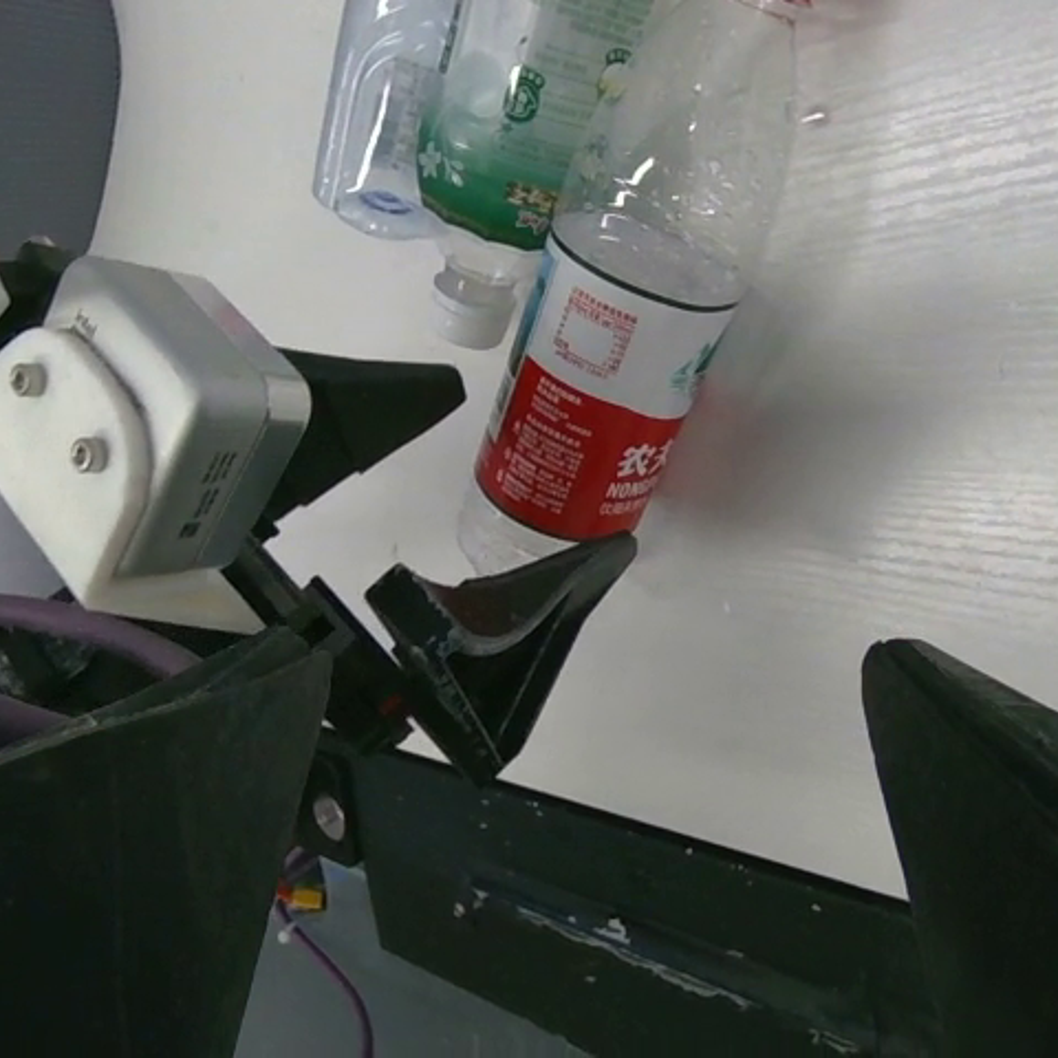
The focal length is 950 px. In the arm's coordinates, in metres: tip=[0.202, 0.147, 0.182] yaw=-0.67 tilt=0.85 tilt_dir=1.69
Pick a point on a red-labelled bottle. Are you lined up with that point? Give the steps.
Red-labelled bottle: pixel (679, 164)
Going straight down, the gripper lands at: (974, 444)
Offset right in the picture ~ -0.076 m
Offset up in the picture ~ 0.077 m
Picture right, in the arm's axes = (cos(yaw), sin(yaw)) = (cos(-0.67), sin(-0.67)) = (0.784, -0.621)
Picture up, in the arm's axes = (-sin(yaw), cos(yaw)) = (0.621, 0.784)
Move = offset right * picture right + offset up * picture up = -0.076 * (0.784, -0.621) + 0.077 * (0.621, 0.784) = (-0.012, 0.108) m
Goal = tip + move = (0.202, 0.147) + (-0.012, 0.108) = (0.190, 0.255) m
Length of the move = sqrt((-0.012)**2 + 0.108**2) = 0.109 m
Lined up (within 0.02 m)? 0.109 >= 0.02, so no
